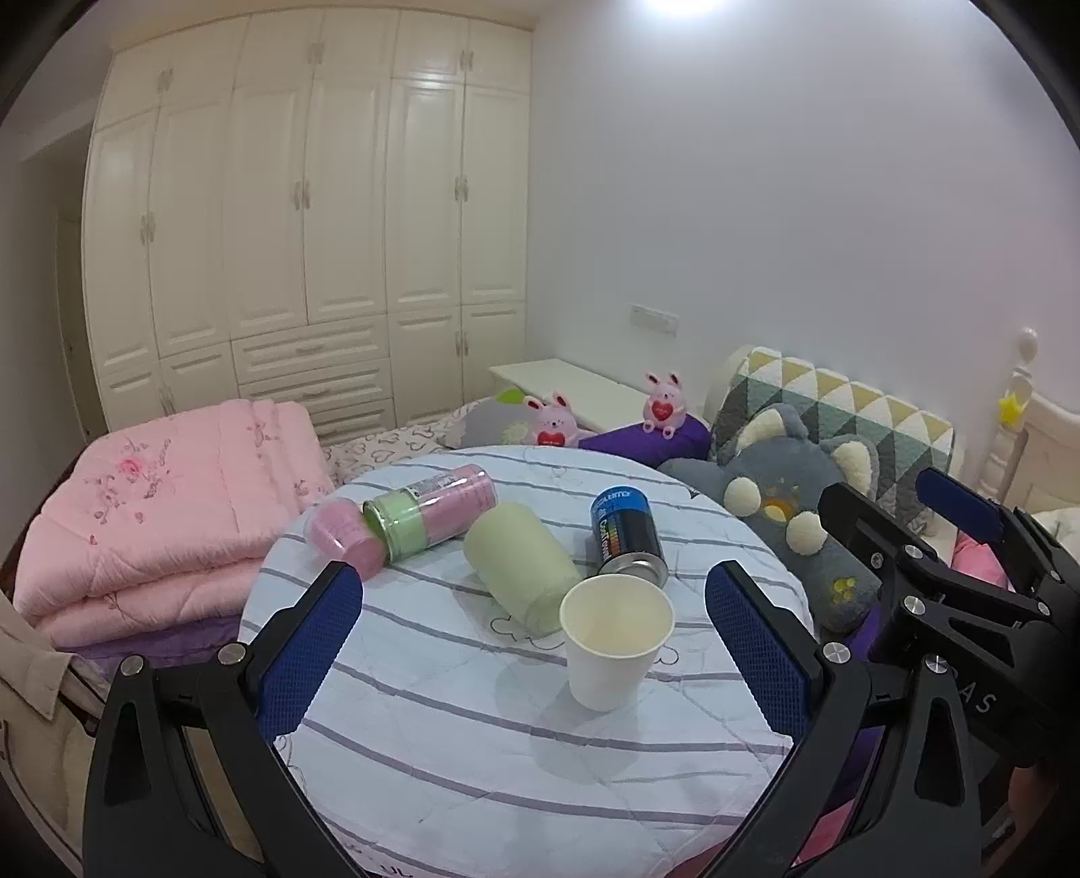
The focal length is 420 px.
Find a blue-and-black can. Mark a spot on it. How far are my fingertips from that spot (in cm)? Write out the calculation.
Where the fingertips would meet: at (530, 553), depth ≈ 13.1 cm
Blue-and-black can: at (625, 537), depth ≈ 34.8 cm
Forward = object depth - fingertip depth = 34.8 - 13.1 = 21.7 cm
Right of the fingertips ≈ 8.2 cm
Down from the fingertips ≈ 4.6 cm
Total distance = √(forward² + right² + down²) = √(21.7² + 8.2² + 4.6²) = 23.6 cm
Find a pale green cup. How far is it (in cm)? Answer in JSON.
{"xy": [524, 571], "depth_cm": 31.5}
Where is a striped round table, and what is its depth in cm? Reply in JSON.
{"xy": [419, 737], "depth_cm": 22.4}
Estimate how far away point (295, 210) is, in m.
1.417
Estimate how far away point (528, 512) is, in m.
0.372
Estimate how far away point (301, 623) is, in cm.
7.6
